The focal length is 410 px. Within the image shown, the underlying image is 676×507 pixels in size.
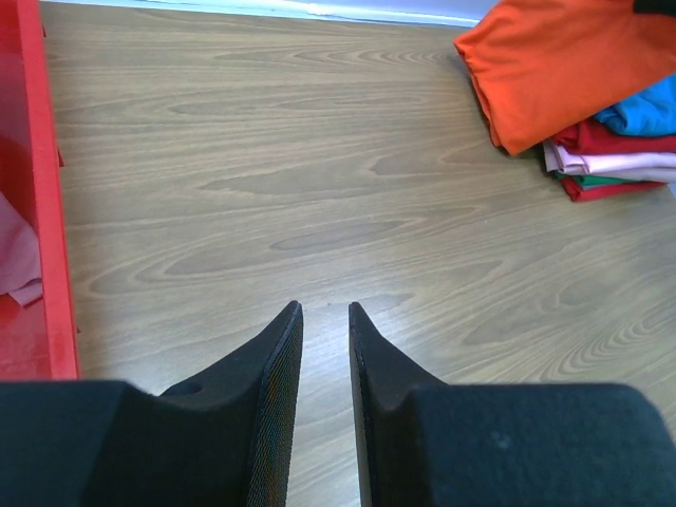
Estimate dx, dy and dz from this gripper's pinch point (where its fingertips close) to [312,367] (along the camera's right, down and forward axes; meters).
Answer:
(-0.019, 0.076, 0.212)

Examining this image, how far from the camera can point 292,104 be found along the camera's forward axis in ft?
1.544

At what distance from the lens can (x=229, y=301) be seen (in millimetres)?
359

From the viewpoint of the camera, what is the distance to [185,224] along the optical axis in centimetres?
37.1

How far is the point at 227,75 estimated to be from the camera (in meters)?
0.454

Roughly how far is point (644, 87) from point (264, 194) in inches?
17.22

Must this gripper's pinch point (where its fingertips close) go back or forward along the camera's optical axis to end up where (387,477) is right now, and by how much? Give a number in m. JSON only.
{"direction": "back", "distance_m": 0.095}

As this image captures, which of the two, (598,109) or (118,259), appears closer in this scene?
(118,259)

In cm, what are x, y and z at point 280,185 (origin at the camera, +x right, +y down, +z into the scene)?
(-6.2, -7.5, 42.2)

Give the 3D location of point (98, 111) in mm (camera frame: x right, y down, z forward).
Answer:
(-228, -138, 385)

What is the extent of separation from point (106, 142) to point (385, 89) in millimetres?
336

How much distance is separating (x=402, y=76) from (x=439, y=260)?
0.269 m

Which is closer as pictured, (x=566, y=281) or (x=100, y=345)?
(x=100, y=345)

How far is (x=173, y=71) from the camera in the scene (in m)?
0.432

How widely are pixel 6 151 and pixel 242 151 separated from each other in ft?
0.644

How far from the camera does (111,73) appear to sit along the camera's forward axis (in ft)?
1.331

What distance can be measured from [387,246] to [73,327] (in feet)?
0.952

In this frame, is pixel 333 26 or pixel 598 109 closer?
pixel 598 109

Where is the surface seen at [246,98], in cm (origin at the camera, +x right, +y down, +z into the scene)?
(-10.3, -17.5, 45.1)

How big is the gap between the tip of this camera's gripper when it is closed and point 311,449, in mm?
231

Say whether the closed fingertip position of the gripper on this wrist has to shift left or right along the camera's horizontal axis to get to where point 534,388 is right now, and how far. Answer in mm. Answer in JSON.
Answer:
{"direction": "right", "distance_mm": 22}

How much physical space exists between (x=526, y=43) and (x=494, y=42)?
4.2 cm

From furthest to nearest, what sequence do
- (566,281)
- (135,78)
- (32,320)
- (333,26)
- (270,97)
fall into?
(333,26)
(566,281)
(270,97)
(135,78)
(32,320)

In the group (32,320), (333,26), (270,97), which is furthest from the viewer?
(333,26)

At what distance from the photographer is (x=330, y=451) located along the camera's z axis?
1.111ft

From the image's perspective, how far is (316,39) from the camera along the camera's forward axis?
52.7 centimetres

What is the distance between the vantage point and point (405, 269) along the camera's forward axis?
0.435m
